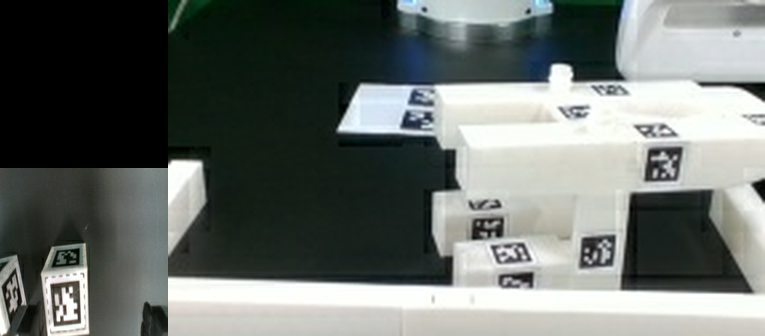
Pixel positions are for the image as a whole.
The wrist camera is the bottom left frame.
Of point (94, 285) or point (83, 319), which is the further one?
point (94, 285)

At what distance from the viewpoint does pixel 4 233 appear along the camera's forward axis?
10.3 centimetres

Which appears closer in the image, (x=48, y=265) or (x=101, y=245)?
(x=48, y=265)

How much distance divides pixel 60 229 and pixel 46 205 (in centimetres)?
1.6

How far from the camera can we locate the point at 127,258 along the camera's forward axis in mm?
112

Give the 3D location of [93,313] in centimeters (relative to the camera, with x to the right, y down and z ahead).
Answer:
(0.8, 3.7, 12.2)

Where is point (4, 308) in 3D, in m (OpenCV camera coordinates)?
(-0.059, 0.024, 0.086)

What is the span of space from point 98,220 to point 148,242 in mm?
48

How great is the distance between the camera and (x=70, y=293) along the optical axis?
83mm

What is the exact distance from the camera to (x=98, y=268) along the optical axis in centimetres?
11.3

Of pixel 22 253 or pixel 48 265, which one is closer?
pixel 48 265

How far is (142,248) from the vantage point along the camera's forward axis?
0.11 metres

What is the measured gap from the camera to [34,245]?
0.348ft

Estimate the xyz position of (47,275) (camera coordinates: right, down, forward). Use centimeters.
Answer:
(-2.5, 0.9, 7.9)

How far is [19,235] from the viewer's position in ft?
0.34

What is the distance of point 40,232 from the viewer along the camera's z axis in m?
0.10

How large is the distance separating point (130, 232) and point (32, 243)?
8.8 cm

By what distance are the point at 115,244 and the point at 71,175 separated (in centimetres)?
5.1

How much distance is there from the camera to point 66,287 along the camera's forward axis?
82 mm

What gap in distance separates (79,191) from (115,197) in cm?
3.1

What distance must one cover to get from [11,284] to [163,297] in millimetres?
143
